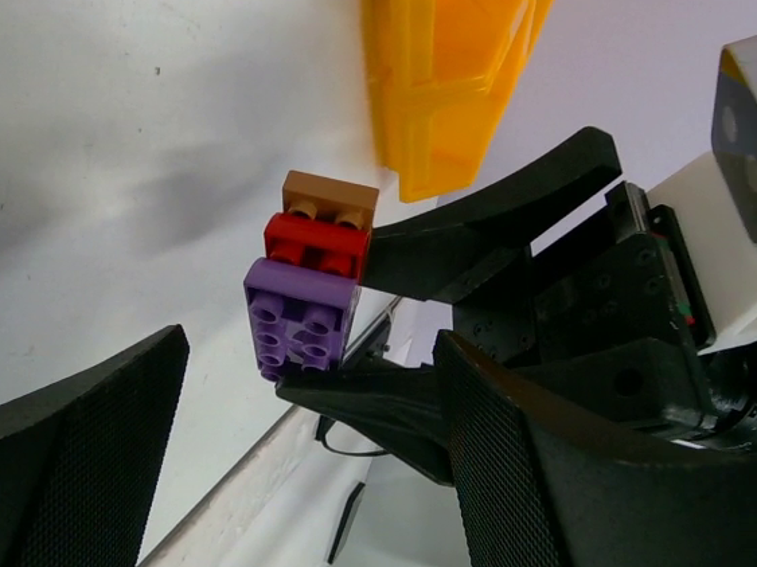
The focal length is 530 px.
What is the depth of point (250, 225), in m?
0.297
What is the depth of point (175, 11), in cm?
19.1
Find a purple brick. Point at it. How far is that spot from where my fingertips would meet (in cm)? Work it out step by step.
Where the fingertips would meet: at (306, 336), depth ≈ 14.9 cm
Purple brick: at (300, 307), depth ≈ 16.2 cm
Ahead = object depth - fingertip depth = 16.2 - 14.9 = 1.3 cm
Right of the fingertips ≈ -0.2 cm
Down from the fingertips ≈ -0.7 cm
Distance = √(ahead² + right² + down²) = √(1.3² + (-0.2)² + (-0.7)²) = 1.5 cm
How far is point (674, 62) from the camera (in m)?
0.634
